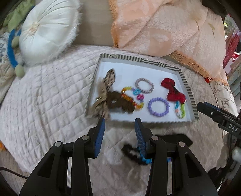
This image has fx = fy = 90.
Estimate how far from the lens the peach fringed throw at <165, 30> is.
0.280 m.

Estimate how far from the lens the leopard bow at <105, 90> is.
0.228 m.

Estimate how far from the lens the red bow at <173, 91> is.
0.266 m.

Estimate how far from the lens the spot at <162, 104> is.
0.256 m.

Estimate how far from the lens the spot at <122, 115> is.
0.225 m.

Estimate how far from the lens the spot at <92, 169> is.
0.150 m.

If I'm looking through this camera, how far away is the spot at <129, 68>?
0.315 m.

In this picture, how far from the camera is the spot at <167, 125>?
0.225 m.

